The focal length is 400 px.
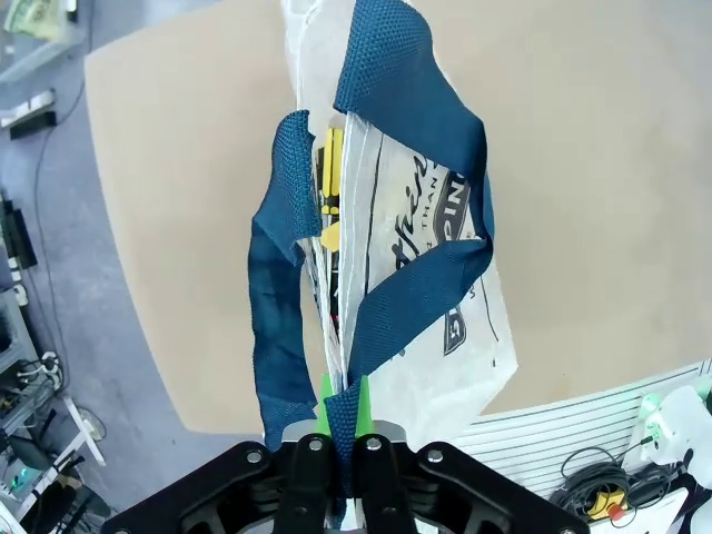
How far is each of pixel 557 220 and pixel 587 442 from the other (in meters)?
0.608

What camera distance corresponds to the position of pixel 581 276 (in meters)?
0.475

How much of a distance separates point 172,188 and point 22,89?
1.663 metres

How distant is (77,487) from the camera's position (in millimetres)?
2010

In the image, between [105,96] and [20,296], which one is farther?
[20,296]

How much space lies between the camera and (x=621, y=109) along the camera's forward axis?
393 mm

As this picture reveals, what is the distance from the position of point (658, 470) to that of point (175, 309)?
119.5 centimetres

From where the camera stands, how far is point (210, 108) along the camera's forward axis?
0.417 metres

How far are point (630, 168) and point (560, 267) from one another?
16.6 cm

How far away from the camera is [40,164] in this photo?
1.383 meters

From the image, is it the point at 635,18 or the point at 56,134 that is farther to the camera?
the point at 56,134

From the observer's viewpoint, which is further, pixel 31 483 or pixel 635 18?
pixel 31 483

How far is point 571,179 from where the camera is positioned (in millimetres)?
432

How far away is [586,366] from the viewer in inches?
20.64

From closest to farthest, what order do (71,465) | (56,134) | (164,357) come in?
1. (164,357)
2. (56,134)
3. (71,465)

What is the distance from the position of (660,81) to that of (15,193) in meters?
2.280

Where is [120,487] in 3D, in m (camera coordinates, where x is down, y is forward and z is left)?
(1.336, 2.015, 1.428)

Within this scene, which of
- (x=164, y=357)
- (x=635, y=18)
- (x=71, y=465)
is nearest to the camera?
(x=635, y=18)

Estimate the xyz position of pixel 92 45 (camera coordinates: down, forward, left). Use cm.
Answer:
(-90.9, 117.8, 100.4)

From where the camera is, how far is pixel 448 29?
37.5 cm

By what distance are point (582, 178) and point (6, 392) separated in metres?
2.546

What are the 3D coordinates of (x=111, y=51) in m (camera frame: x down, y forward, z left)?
(-0.279, 0.387, 0.293)

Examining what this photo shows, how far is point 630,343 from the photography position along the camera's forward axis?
509 millimetres
